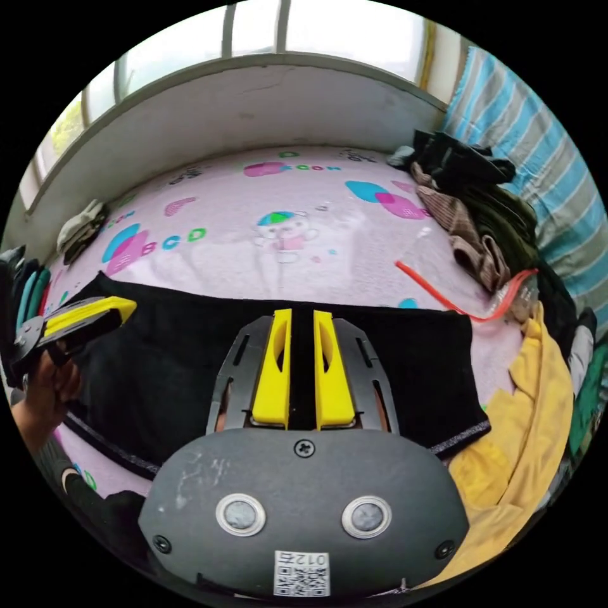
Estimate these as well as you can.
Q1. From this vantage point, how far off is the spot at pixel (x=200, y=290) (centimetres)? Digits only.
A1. 29.4

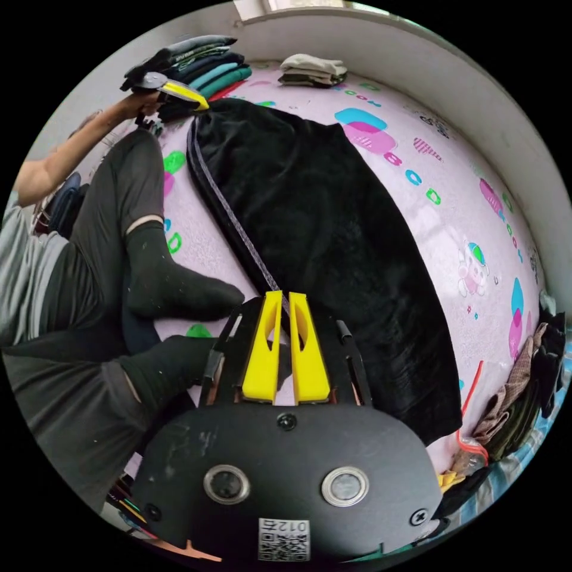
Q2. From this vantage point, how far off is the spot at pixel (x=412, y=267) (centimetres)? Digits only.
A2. 25.9

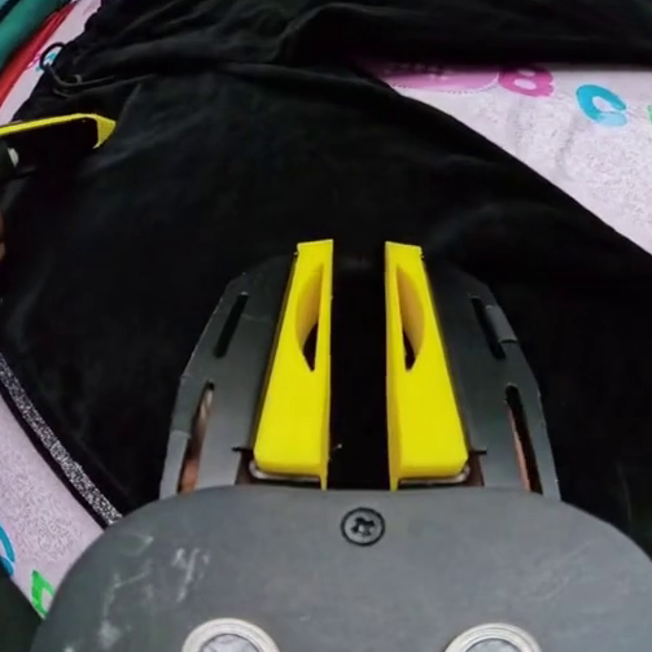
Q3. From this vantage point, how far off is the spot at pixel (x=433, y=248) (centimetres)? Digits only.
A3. 19.8

